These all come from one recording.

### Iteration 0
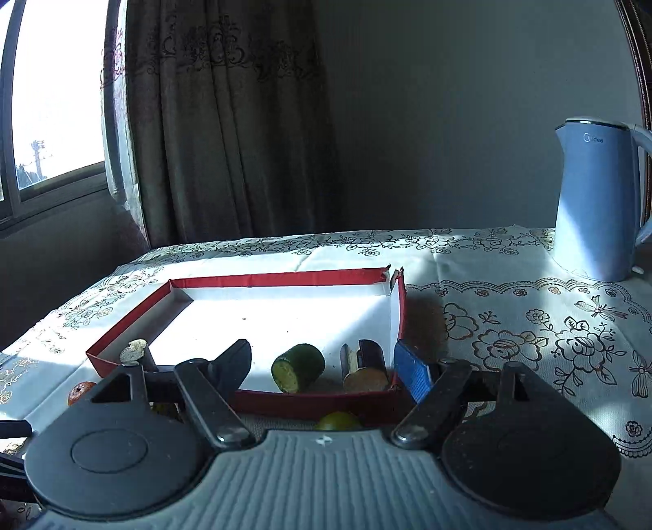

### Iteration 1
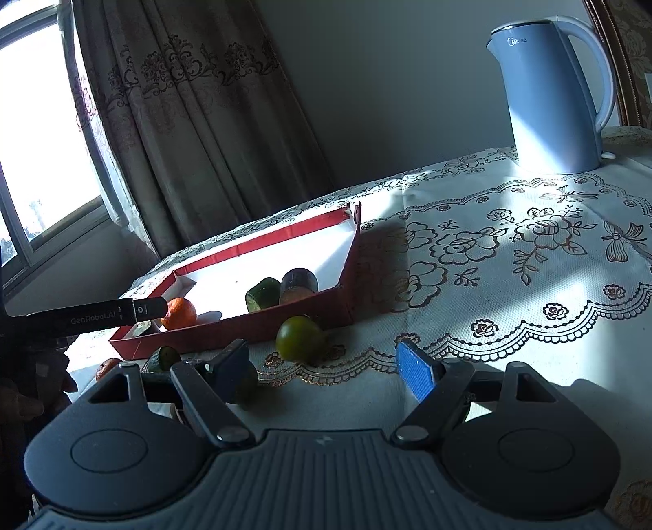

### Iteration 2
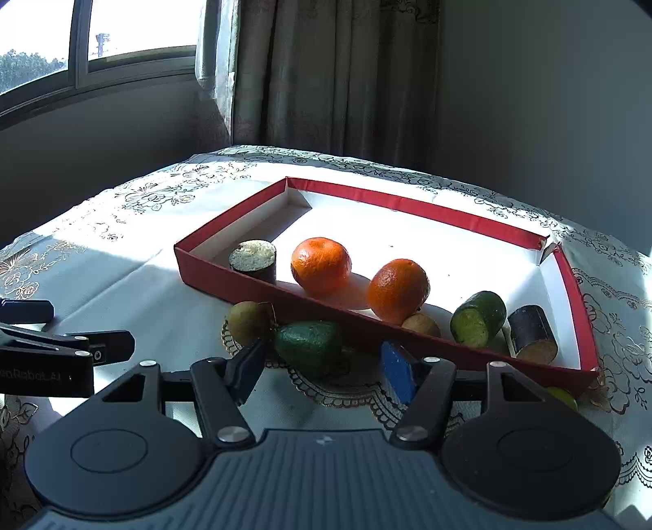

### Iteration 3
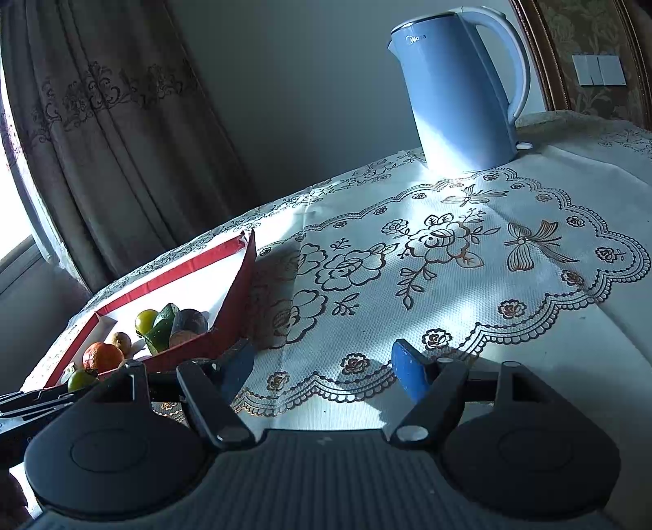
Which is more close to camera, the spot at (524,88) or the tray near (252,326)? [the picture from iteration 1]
The tray near (252,326)

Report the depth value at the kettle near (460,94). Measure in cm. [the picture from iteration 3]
32 centimeters

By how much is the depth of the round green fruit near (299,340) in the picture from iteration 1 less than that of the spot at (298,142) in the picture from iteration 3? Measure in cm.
97 centimeters

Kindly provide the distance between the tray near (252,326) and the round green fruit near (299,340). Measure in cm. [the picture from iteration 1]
6 centimeters

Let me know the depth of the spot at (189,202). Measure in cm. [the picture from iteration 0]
80 centimeters

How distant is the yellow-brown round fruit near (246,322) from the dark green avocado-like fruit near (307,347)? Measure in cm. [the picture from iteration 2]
4 centimeters

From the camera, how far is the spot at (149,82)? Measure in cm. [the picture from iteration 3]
93 centimeters

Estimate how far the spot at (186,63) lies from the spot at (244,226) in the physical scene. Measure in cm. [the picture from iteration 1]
71 centimeters

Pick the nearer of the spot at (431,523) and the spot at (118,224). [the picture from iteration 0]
The spot at (431,523)

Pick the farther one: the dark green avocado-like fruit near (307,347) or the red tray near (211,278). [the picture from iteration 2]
The red tray

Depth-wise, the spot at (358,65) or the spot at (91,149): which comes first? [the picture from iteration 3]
The spot at (91,149)

